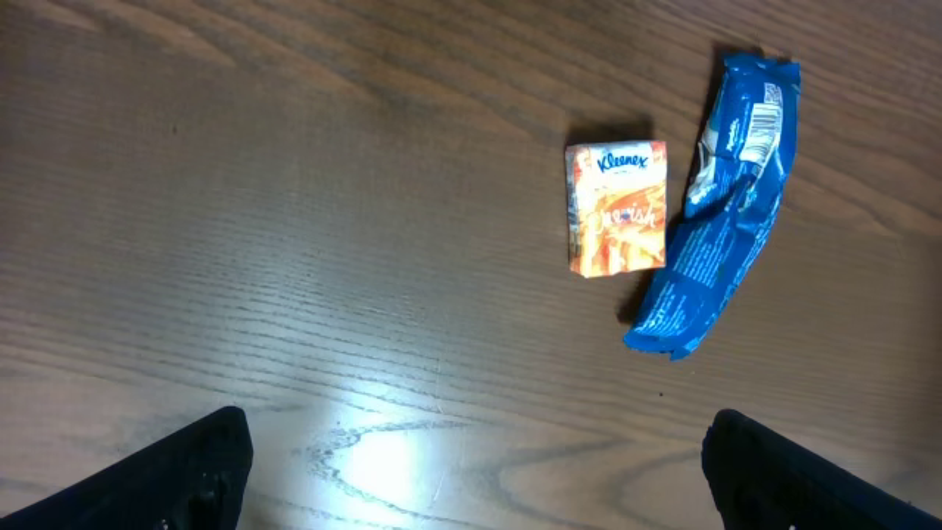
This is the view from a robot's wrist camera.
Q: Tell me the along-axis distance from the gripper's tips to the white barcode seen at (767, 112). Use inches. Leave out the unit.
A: 8.2
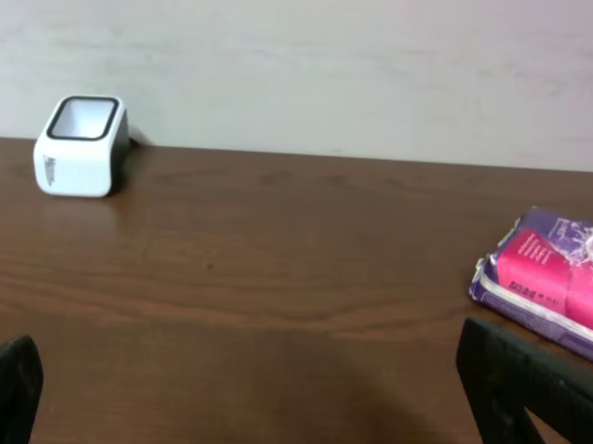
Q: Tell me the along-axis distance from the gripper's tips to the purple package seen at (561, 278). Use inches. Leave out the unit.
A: 7.4
